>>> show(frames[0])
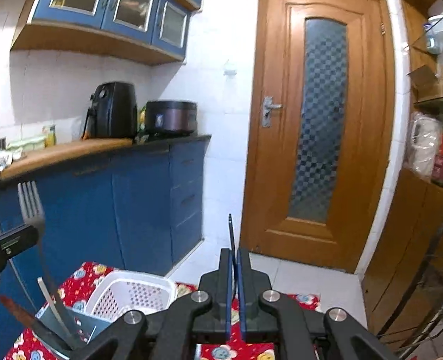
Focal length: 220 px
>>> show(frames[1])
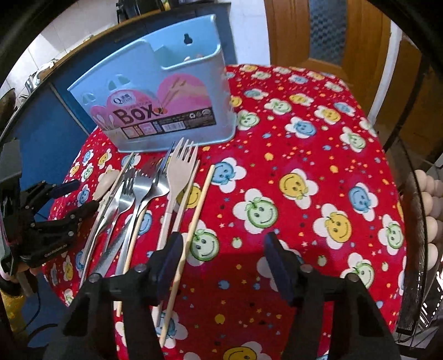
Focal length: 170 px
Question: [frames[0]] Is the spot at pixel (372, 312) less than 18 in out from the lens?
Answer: No.

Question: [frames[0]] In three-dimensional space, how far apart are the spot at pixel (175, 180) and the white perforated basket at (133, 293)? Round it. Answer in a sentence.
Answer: The estimated distance from the white perforated basket at (133, 293) to the spot at pixel (175, 180) is 34 in.

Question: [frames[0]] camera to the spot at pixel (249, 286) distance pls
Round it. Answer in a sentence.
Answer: From the look of it, the spot at pixel (249, 286) is 3 in from the camera.

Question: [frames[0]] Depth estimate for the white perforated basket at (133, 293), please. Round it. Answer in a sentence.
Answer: Relative to the camera, the white perforated basket at (133, 293) sits at a depth of 13 in.

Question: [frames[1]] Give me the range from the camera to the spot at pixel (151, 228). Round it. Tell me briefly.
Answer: The depth of the spot at pixel (151, 228) is 6 in.

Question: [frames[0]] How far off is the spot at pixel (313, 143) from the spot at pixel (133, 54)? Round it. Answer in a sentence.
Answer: distance from the spot at pixel (133, 54) to the spot at pixel (313, 143) is roughly 49 in

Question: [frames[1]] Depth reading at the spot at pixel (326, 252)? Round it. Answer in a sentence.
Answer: The z-distance from the camera to the spot at pixel (326, 252) is 5 in.

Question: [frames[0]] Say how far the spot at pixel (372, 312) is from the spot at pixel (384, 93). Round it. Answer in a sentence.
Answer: The Euclidean distance from the spot at pixel (372, 312) to the spot at pixel (384, 93) measures 48 in.

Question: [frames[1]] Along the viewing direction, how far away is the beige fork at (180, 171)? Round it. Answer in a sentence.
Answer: The beige fork at (180, 171) lies at roughly 7 in from the camera.

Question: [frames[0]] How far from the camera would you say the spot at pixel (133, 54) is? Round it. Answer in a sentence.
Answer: Measured from the camera, the spot at pixel (133, 54) is 44 in away.

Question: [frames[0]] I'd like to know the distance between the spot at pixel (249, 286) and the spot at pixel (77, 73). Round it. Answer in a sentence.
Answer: The spot at pixel (249, 286) and the spot at pixel (77, 73) sit about 53 in from each other.

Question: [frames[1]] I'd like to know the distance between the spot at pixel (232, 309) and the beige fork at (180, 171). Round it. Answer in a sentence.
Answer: A straight line from the spot at pixel (232, 309) to the beige fork at (180, 171) would be 5 in long.

